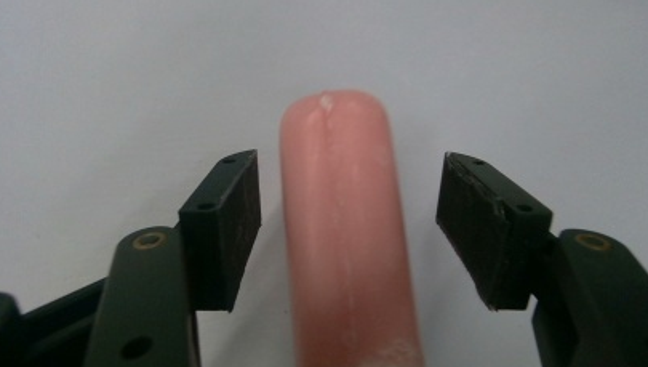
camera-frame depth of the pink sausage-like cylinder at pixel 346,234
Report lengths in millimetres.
80 mm
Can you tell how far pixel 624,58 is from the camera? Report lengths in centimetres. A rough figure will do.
16 cm
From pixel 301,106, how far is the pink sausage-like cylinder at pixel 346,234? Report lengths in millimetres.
35 mm
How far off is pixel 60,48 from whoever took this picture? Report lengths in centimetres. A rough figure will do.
15 cm
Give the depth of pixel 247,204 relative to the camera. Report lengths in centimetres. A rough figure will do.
9 cm
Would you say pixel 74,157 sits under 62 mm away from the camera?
no
